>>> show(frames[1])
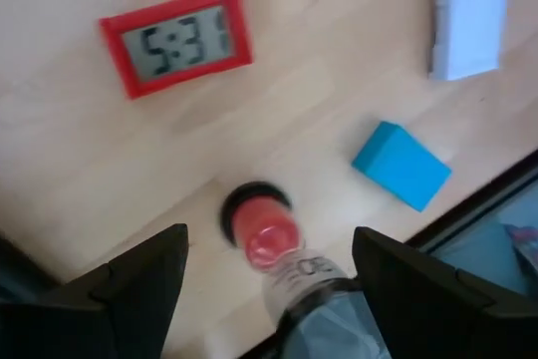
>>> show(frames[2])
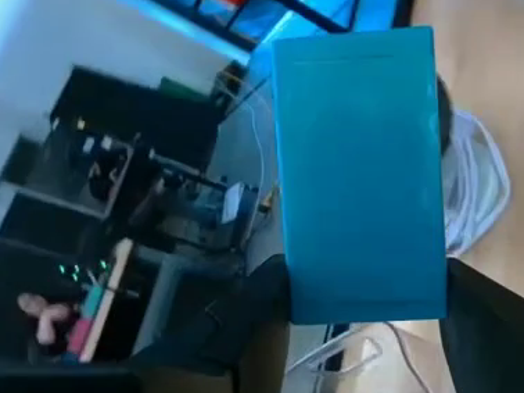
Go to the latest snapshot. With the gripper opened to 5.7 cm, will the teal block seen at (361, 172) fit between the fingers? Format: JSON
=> {"answer": true}
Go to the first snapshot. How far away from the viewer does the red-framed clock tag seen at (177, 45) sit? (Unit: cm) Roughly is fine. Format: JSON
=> {"answer_cm": 15}
